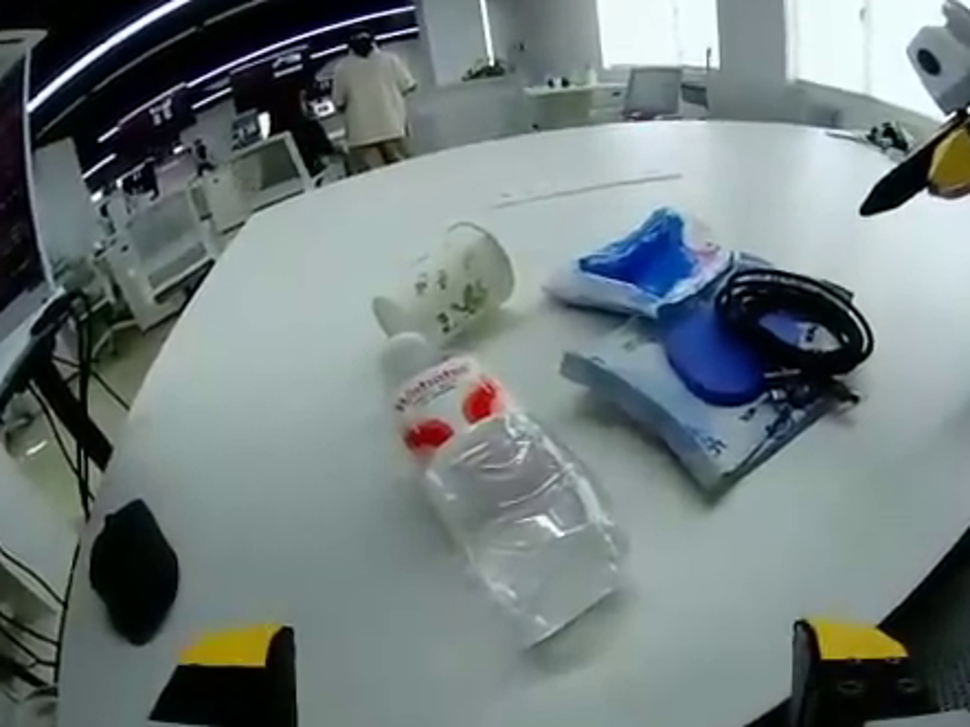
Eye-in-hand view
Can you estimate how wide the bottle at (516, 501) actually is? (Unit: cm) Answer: 5.0cm
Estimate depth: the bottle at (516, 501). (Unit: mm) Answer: 163mm
